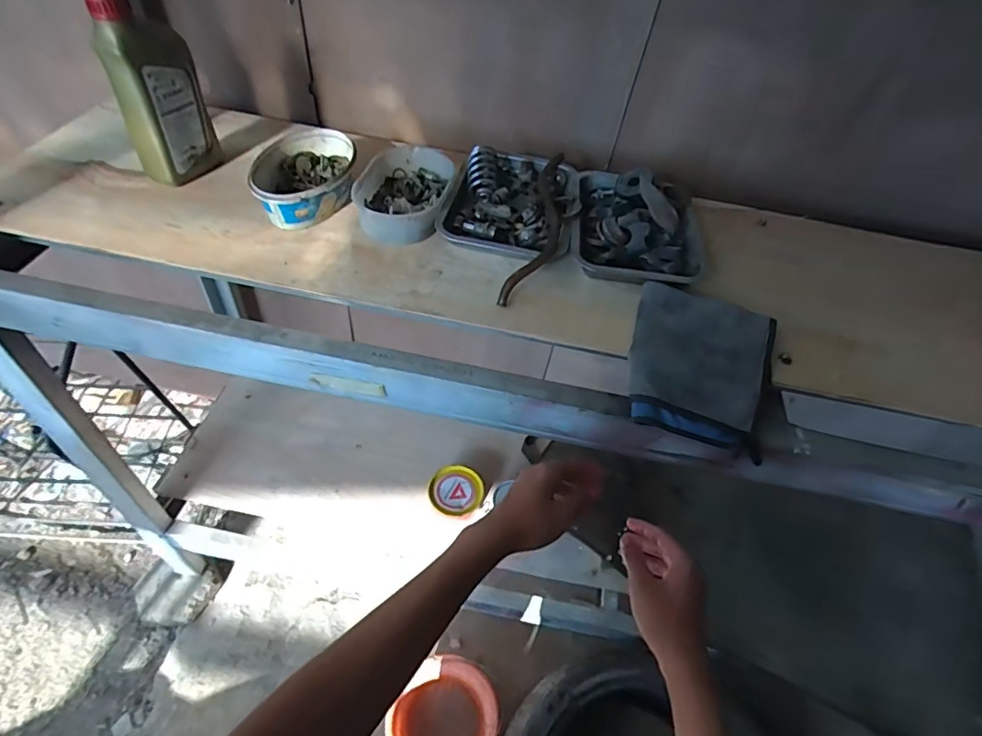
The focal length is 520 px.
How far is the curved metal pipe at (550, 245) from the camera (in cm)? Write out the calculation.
Edges: (557, 154), (506, 306)
Physical size ≈ 23.1 cm
Apparent size = √((557 - 506)² + (306 - 154)²) = 160 px
Distance from the camera = focal length × physical size / apparent size = 520 × 23.1 / 160 = 75.1 cm
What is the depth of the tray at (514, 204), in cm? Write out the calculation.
Edges: (442, 208), (570, 240)
Physical size ≈ 19.7 cm
Apparent size = √((570 - 442)² + (240 - 208)²) = 132 px
Distance from the camera = focal length × physical size / apparent size = 520 × 19.7 / 132 = 77.6 cm
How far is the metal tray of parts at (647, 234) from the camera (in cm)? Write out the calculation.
Edges: (573, 233), (701, 233)
Physical size ≈ 18.5 cm
Apparent size = 701 - 573 = 128 px
Distance from the camera = focal length × physical size / apparent size = 520 × 18.5 / 128 = 75.2 cm
